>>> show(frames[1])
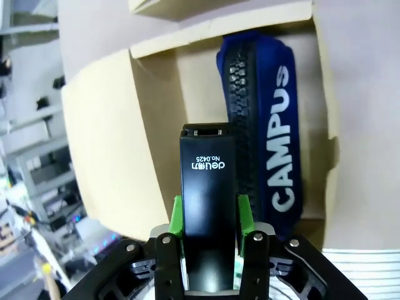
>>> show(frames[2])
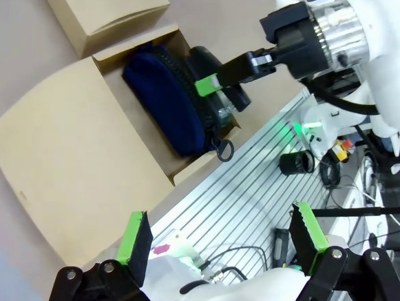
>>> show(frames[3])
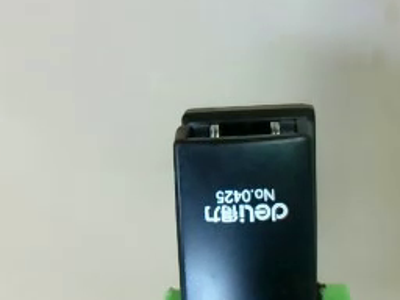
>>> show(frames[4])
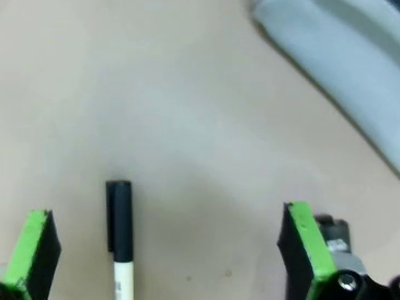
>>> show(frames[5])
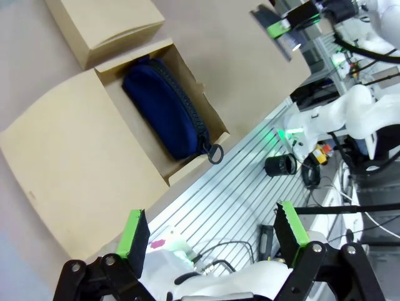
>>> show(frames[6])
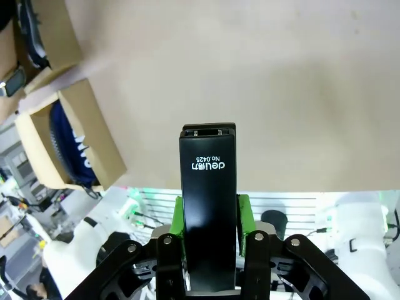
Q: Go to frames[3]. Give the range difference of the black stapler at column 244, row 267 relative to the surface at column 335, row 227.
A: Estimated -186 mm.
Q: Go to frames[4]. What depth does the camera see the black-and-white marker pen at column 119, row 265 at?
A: Close to 234 mm.
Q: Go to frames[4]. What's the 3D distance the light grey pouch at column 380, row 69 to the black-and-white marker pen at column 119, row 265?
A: Approximately 200 mm.
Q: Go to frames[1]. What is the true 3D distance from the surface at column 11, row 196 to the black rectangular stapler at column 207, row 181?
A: roughly 1828 mm
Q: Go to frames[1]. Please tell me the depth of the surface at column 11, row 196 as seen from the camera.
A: 1254 mm.
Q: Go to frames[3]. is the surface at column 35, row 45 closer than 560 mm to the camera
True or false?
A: True.
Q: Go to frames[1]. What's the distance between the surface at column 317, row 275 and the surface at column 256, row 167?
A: approx 115 mm
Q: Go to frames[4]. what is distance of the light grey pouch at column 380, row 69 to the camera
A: The camera is 230 mm from the light grey pouch at column 380, row 69.
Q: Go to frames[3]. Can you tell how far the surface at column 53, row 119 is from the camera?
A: Roughly 317 mm from the viewpoint.
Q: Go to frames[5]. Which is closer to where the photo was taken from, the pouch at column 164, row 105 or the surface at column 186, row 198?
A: Looks like the pouch at column 164, row 105.
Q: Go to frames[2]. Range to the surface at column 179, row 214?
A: It's 632 mm away.
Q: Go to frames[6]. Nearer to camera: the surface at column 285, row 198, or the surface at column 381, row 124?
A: The nearer one is the surface at column 381, row 124.
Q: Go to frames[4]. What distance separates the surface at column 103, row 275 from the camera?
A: 241 mm, roughly.
